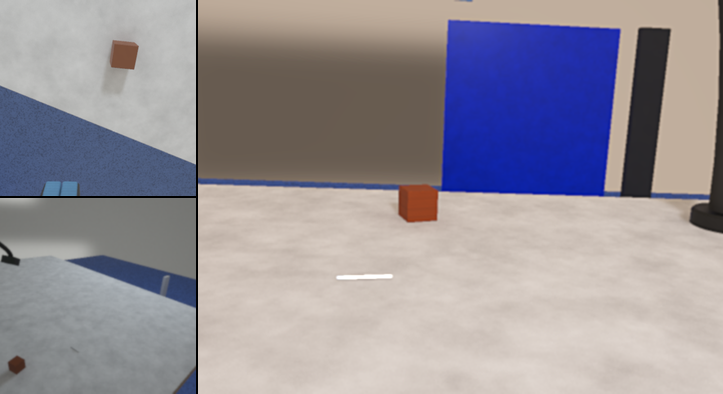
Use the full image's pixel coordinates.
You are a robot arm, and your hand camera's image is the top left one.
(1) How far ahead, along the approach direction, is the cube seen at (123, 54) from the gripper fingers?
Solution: 21.5 centimeters
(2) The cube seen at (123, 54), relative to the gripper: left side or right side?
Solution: Right
